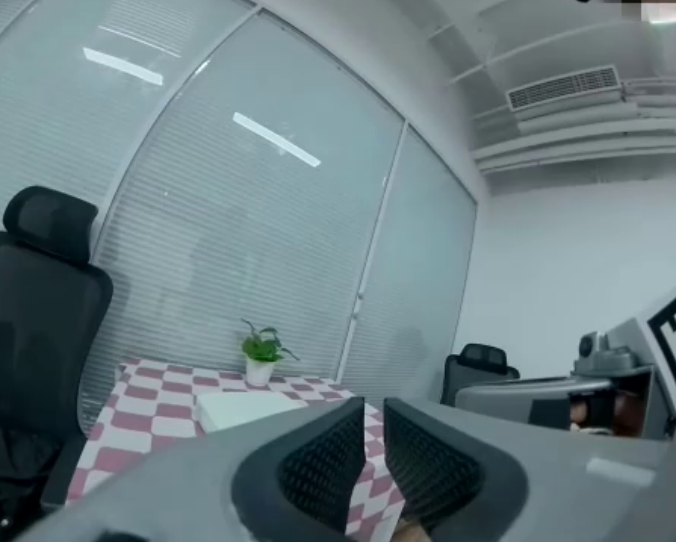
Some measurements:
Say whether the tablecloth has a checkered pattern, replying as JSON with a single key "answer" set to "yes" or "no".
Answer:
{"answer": "yes"}
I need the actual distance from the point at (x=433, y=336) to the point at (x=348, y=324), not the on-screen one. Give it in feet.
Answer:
2.6
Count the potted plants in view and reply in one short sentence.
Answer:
There is one potted plant in view.
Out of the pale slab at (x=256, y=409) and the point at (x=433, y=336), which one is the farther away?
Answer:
point at (x=433, y=336)
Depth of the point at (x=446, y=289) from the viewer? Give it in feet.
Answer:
5.4
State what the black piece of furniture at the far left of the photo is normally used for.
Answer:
It is normally used for sitting on.
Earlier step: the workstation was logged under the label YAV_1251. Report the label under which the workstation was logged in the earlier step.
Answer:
The workstation was logged under the label YAV_1251.
